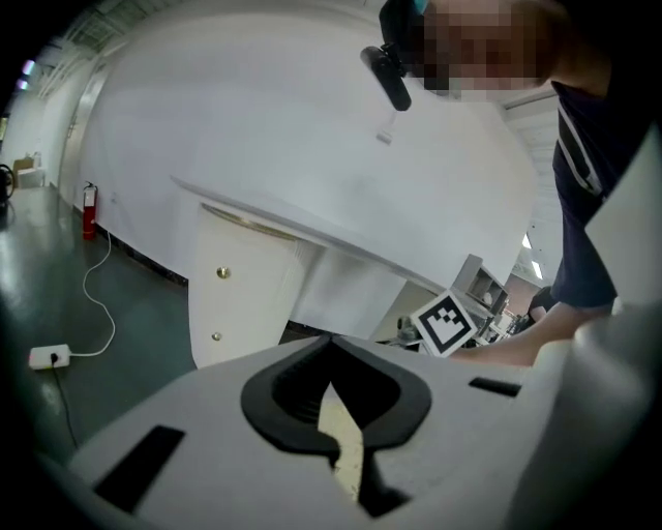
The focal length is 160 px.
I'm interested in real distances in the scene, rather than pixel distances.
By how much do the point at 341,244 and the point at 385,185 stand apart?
2.159ft

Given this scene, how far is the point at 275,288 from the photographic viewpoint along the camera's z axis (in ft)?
1.28

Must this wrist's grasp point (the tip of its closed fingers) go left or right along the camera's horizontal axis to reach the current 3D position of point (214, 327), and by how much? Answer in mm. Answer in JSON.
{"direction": "left", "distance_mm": 337}

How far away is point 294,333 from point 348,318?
14.81 inches

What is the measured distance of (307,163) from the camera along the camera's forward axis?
0.67m

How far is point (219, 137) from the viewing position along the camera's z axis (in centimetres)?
55.8

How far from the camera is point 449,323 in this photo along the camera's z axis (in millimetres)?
162

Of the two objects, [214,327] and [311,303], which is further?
[311,303]

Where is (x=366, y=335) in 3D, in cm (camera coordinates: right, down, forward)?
(25.8, 53.7, 108.8)

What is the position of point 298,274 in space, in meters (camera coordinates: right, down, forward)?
(-0.092, 0.030, 0.420)

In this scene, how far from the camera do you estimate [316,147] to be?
2.133 ft

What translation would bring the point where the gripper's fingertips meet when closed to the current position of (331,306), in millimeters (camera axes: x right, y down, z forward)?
(-11, 217, 851)

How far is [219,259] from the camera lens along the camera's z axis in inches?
11.39

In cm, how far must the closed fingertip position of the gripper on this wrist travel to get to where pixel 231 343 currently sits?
47.4

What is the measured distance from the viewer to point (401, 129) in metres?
0.65

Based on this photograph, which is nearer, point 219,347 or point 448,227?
point 219,347

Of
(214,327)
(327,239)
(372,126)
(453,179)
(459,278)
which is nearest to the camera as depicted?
(327,239)

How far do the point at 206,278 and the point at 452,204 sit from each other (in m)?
1.26

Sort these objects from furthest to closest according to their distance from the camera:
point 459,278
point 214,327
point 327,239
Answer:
point 459,278
point 214,327
point 327,239

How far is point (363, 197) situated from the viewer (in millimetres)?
756

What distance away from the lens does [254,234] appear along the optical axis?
29.3 centimetres

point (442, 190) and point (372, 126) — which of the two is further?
point (442, 190)

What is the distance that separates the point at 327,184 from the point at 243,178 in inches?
16.51

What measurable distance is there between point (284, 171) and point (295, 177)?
0.06m

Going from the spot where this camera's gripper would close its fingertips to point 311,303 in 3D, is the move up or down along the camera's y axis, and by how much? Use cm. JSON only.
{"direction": "down", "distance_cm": 19.1}

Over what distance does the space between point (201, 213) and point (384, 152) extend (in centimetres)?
84.4

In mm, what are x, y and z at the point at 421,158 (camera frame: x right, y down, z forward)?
(508, -599, 716)
